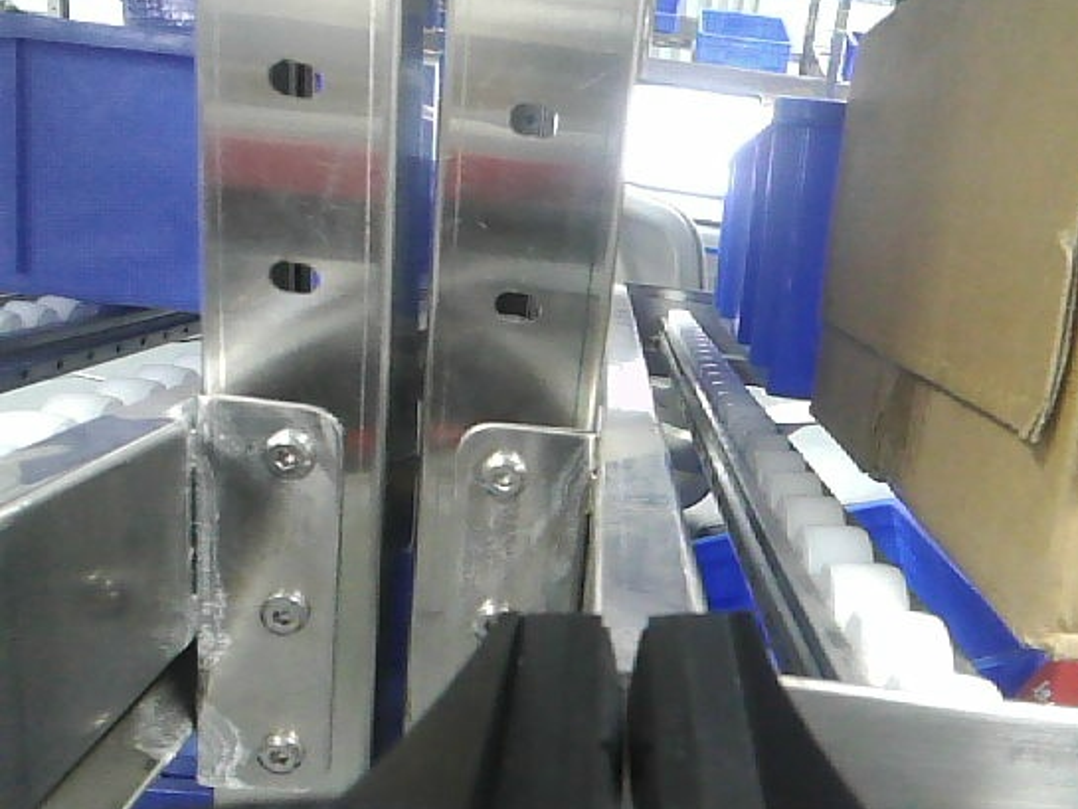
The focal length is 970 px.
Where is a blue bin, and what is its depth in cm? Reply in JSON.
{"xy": [99, 99], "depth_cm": 63.2}
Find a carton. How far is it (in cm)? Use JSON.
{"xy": [1043, 339], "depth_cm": 26.9}
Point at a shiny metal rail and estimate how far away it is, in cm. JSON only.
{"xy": [1021, 808], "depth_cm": 15.1}
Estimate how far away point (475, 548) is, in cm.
27.9
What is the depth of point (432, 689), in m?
0.291
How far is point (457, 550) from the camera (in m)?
0.279
